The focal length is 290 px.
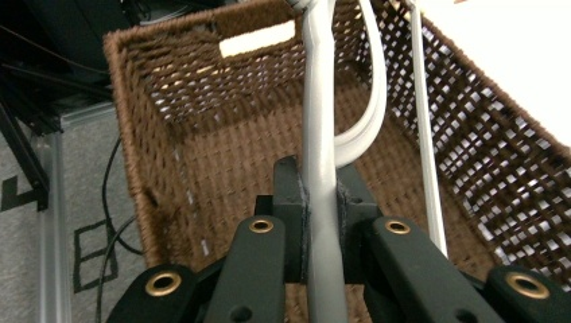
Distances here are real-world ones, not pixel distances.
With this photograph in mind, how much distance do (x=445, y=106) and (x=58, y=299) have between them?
1427 mm

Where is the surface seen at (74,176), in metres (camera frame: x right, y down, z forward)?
(-0.987, 0.071, 1.357)

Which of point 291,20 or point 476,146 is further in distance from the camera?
point 291,20

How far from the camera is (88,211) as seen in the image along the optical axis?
1270mm

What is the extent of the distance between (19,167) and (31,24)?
0.66 metres

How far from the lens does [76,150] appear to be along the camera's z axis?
1.43 m

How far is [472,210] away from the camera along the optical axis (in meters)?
0.28

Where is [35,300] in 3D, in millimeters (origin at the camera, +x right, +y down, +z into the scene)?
(-943, 525, 1096)

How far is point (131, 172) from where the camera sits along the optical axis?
0.628ft

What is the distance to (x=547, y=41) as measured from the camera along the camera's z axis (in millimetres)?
450

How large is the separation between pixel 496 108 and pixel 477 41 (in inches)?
11.72

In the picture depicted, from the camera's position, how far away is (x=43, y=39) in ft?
4.06

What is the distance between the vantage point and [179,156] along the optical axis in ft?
1.09

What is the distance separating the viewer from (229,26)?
11.35 inches

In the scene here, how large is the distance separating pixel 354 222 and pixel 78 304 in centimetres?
139.1

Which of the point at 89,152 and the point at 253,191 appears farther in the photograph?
the point at 89,152
